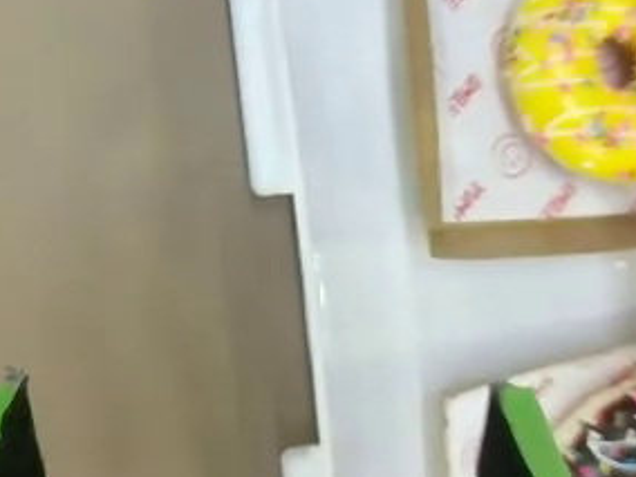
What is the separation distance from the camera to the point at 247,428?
0.327m

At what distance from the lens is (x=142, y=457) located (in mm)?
321

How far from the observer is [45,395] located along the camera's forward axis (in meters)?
0.314

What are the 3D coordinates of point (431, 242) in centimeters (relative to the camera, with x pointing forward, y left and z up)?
(32.0, -4.5, -0.2)

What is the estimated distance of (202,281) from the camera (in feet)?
1.052

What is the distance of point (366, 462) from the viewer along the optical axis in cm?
32.8

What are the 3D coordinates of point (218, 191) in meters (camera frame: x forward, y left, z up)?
(0.320, 0.039, 0.019)

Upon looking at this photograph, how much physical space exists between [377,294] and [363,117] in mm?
71

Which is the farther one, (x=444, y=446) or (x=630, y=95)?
(x=444, y=446)

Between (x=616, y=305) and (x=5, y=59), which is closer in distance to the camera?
(x=5, y=59)

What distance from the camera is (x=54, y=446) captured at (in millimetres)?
316

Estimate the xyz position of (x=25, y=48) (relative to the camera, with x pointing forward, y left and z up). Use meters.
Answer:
(0.304, 0.117, 0.076)

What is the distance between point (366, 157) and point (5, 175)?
0.474 feet

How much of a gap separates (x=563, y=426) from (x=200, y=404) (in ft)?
0.490

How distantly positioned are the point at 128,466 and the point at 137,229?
0.099m

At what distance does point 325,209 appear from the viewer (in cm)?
31.9

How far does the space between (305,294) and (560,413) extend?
0.118m

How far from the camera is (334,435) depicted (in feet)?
1.063

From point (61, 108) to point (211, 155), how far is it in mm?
63

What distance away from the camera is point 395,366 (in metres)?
0.329

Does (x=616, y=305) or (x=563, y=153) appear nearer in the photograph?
(x=563, y=153)
